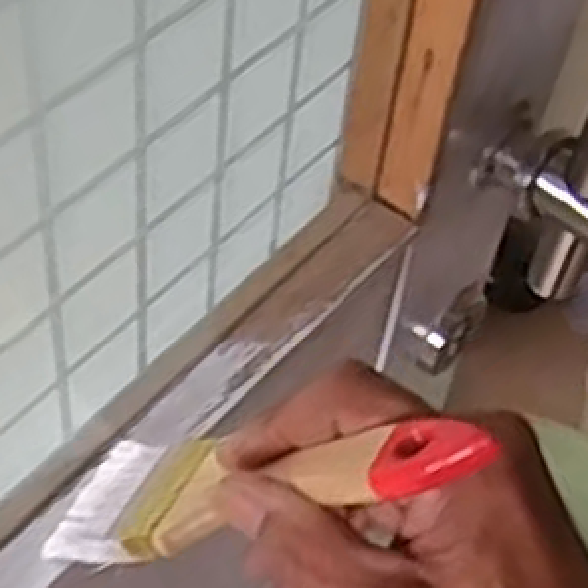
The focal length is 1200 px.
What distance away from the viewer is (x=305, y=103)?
0.416 meters

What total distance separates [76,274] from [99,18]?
84 millimetres

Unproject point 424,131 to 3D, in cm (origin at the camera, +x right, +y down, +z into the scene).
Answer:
(5.1, -6.4, 47.8)

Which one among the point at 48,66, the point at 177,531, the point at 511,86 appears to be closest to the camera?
the point at 48,66

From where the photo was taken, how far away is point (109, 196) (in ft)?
1.117

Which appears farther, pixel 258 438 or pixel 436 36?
pixel 436 36

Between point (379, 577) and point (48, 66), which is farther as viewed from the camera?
point (379, 577)

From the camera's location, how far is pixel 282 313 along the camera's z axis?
0.477m

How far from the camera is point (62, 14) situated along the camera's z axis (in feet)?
0.919

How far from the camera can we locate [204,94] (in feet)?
1.155

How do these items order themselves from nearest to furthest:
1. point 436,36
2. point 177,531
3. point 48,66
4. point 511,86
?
point 48,66
point 177,531
point 436,36
point 511,86

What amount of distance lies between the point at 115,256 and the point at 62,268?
0.029m

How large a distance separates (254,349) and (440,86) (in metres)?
0.122

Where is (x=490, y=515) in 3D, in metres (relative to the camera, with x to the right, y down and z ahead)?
(0.051, 0.057, 0.313)

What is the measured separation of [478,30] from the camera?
17.36 inches

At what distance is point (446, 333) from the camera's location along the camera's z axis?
0.663 m

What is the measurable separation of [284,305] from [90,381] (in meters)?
0.089

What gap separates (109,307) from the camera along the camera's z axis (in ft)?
1.249

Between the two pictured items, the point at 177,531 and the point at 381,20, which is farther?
the point at 381,20

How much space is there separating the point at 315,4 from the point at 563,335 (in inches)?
55.09

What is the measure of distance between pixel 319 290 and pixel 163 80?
0.171m

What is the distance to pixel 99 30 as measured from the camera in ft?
0.967

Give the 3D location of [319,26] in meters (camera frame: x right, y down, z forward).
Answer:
(0.008, -0.086, 0.392)
